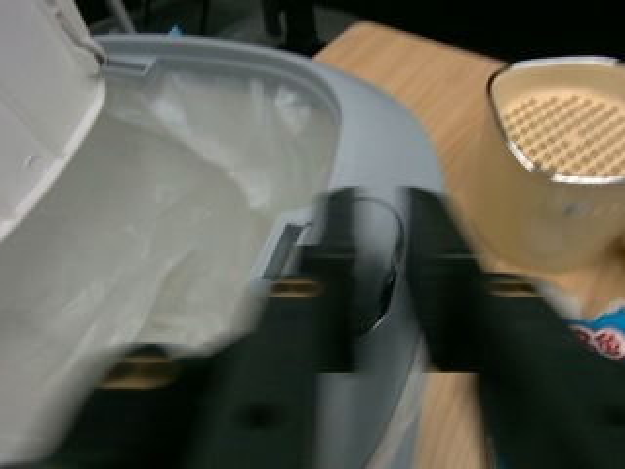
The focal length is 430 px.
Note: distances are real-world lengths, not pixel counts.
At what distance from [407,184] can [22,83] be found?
155 mm

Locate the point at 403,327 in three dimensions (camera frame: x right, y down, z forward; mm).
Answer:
(19, 20, 88)

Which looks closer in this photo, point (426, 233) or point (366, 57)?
point (426, 233)

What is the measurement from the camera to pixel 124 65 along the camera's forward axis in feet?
0.643

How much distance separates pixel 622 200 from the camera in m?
0.282

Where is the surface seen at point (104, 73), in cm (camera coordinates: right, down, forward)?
(-9.3, -7.3, 19.9)

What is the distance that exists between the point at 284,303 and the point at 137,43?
166 mm

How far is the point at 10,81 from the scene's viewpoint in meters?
0.171

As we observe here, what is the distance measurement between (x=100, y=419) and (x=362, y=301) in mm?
51

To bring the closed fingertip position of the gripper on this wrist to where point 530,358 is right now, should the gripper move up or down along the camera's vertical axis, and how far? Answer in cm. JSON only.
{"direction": "down", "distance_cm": 2.2}

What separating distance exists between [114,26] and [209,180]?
2.240 m

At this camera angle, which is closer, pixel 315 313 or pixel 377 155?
pixel 315 313

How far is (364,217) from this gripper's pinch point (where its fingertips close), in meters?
0.005

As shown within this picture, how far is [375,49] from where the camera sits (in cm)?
61.3

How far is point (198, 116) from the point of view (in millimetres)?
207

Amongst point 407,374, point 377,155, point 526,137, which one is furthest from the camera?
point 526,137

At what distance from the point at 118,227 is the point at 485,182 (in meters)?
0.284

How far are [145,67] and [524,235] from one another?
0.302 metres

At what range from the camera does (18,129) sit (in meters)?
0.176

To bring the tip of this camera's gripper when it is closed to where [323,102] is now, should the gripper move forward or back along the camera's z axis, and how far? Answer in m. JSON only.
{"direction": "forward", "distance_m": 0.057}

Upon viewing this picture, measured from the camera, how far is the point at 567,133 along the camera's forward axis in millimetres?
332

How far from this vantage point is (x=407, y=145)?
0.461 ft

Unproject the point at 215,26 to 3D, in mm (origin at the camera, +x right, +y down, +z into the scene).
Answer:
(-441, -962, 2002)

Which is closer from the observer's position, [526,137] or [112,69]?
[112,69]

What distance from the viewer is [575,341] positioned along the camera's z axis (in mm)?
59

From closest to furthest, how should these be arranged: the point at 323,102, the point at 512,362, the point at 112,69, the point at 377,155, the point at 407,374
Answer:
the point at 512,362, the point at 407,374, the point at 377,155, the point at 323,102, the point at 112,69

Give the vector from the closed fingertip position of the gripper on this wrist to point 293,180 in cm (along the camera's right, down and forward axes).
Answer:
(-2.3, -2.1, 9.6)
